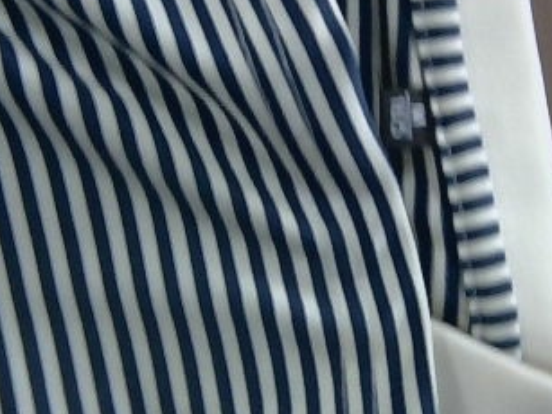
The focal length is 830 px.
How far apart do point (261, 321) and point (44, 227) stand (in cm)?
5.0

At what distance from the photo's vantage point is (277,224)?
18.0 centimetres

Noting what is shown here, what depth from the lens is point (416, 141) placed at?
18.4 centimetres

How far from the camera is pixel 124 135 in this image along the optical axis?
0.18 metres

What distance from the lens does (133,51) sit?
17.3 cm

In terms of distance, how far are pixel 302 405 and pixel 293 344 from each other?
0.01 metres

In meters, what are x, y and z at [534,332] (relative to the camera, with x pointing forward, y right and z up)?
(0.188, 0.059, -0.028)

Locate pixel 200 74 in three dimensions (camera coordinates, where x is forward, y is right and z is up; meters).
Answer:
(0.173, -0.016, 0.028)

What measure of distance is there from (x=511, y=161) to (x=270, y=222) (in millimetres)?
58

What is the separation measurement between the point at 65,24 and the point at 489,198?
99 millimetres

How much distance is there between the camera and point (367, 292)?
18.1 cm

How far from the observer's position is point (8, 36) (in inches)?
6.86

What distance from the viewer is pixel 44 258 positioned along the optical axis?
0.18 metres

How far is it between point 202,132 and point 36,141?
0.03 meters

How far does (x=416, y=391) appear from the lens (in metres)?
0.18

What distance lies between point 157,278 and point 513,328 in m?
0.08

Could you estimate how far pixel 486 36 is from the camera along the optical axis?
18.6 centimetres

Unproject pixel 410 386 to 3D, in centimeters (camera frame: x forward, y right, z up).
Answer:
(18.2, 2.9, -3.9)
